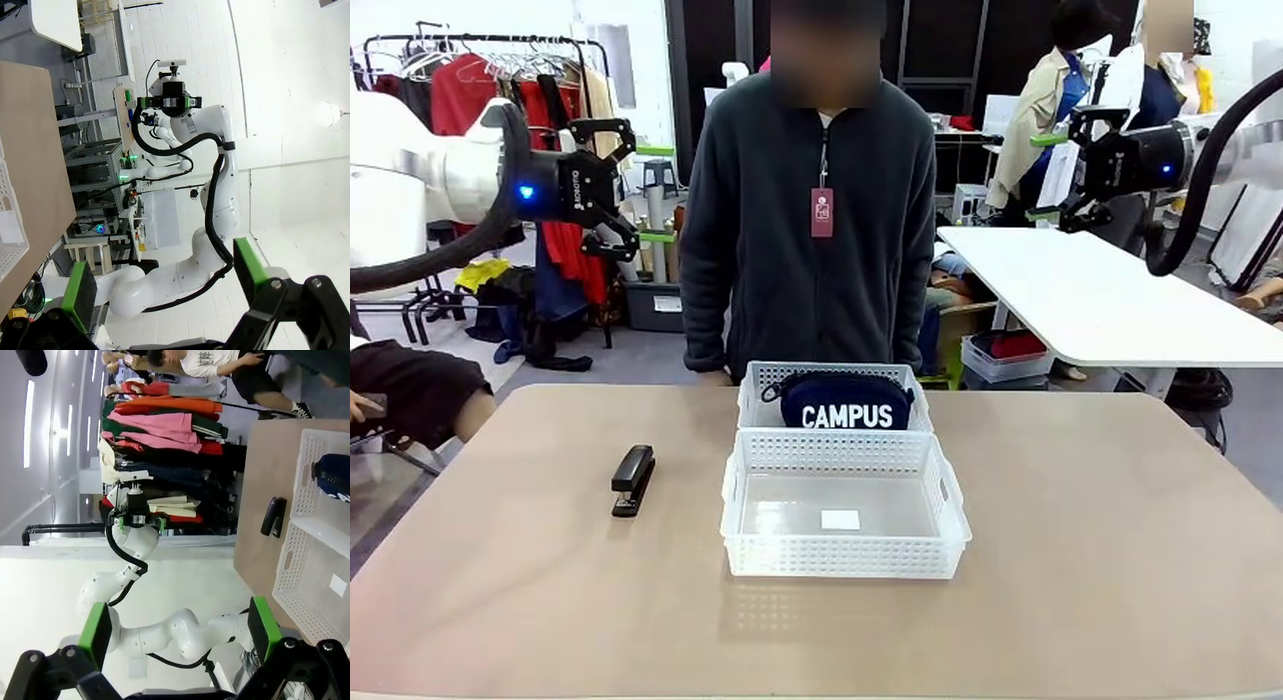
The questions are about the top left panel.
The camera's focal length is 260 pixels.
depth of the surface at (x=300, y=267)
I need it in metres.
3.62 m
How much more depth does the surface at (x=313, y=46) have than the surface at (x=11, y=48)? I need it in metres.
1.92 m
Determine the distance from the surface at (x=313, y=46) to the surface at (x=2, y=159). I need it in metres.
4.80 m
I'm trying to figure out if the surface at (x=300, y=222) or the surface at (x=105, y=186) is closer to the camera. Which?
The surface at (x=105, y=186)
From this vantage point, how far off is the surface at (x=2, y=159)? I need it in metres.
0.46 m
